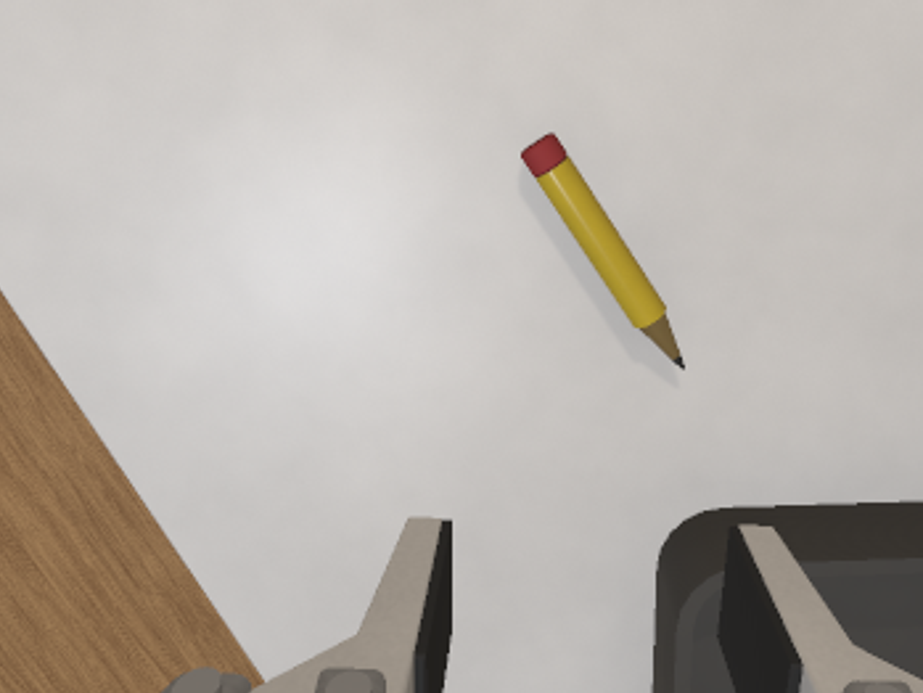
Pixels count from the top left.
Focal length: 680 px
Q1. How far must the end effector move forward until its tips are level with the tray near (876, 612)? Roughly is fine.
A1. 15 cm

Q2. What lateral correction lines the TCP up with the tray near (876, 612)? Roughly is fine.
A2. 14 cm right

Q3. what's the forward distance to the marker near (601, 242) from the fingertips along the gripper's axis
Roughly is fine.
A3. 14 cm

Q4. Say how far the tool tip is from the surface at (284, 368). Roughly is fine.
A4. 18 cm

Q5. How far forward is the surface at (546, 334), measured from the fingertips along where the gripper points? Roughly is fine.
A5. 15 cm

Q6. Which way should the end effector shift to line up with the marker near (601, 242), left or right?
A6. right

